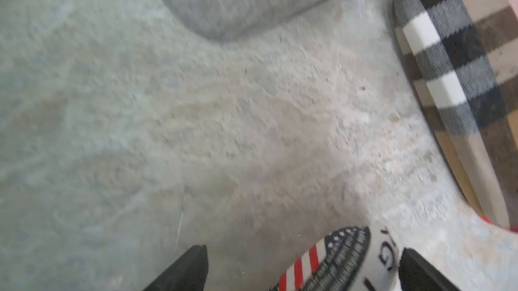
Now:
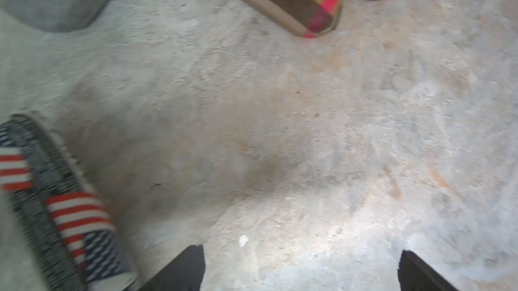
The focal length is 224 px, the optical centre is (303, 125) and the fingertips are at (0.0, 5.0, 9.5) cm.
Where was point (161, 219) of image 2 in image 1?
out of view
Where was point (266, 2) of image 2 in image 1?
[490, 172]
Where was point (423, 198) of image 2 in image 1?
out of view
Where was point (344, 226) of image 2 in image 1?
out of view
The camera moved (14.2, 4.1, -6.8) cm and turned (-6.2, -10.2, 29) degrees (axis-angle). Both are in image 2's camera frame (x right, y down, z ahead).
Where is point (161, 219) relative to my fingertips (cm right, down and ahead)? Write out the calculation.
Same point in image 1: out of view, so can't triangulate
Estimated depth ≈ 18.2 cm
Right of the camera ≈ -11.5 cm
Down from the camera ≈ 7.1 cm
Offset = (right, down, depth) − fingertips = (-11.5, 7.1, 18.2) − (0.0, 5.0, 9.5) = (-11.5, 2.1, 8.7) cm
If I closed now, would that point be between the fingertips? no
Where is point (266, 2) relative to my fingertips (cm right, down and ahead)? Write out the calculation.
Same point in image 1: (490, 172)
Lens distortion: small
With the camera's turn undone = (490, 172) rotated by (6.2, 10.2, -29) degrees = (564, 28)
Parallax in x = 564 − 266 = 298 px
Pixels from centre = 564 − 303 = 261 px
Depth = (focal length × move right − pixels from centre × move ahead) ÷ parallax = (224 × 14.2 − 261 × (-6.8)) ÷ 298 = (3180.8 − (-1774.8)) ÷ 298 = 4955.6 ÷ 298 = 16.6 cm
Right of the camera ≈ -2.7 cm
Down from the camera ≈ -8.6 cm
Offset = (right, down, depth) − fingertips = (-2.7, -8.6, 16.6) − (0.0, 5.0, 9.5) = (-2.7, -13.6, 7.1) cm
If I closed now, would that point be between the fingertips? no
